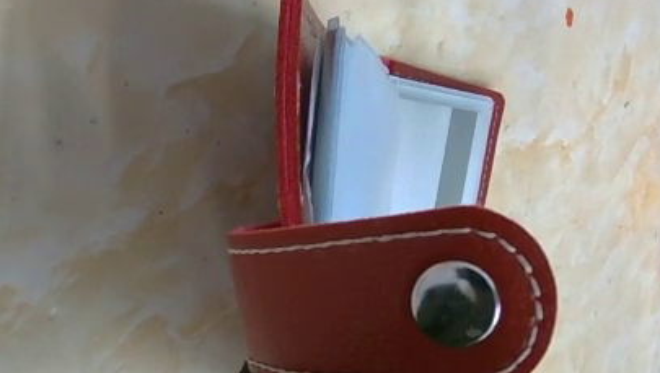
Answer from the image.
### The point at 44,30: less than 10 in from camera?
Yes

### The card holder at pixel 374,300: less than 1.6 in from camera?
No

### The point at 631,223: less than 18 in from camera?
Yes

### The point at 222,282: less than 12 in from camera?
Yes

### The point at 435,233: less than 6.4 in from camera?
Yes

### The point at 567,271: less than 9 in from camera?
No

